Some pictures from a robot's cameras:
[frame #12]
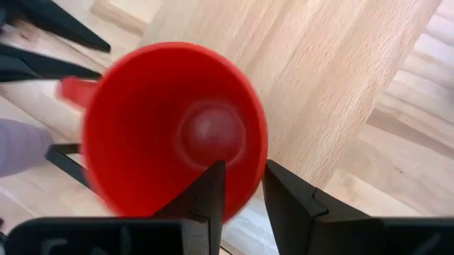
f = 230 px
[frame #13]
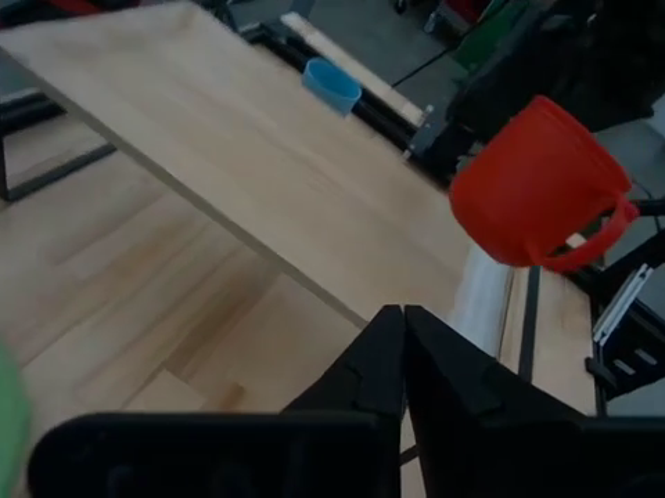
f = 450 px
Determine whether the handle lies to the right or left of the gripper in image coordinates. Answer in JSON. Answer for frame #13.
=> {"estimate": "right"}
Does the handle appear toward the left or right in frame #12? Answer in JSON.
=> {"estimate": "left"}
